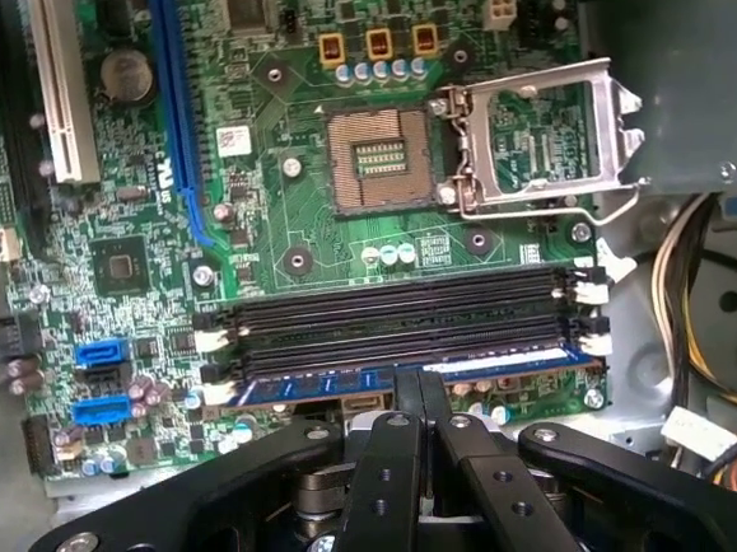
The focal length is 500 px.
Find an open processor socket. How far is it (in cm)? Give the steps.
Position in the image: (377, 159)
Opposite edges: (375, 110), (384, 210)
Span in pixels = √((384 - 375)² + (210 - 110)²) = 100 px
True span ≈ 4.0 cm
Depth = focal length · true span / span in pixels = 500 · 4.0 / 100 = 20.0 cm
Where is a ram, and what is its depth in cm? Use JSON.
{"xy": [316, 389], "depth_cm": 19.0}
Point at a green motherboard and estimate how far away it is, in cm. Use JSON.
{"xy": [290, 220], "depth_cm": 20.4}
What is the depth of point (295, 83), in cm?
20.0
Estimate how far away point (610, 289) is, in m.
0.221
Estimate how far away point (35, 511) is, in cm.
20.5
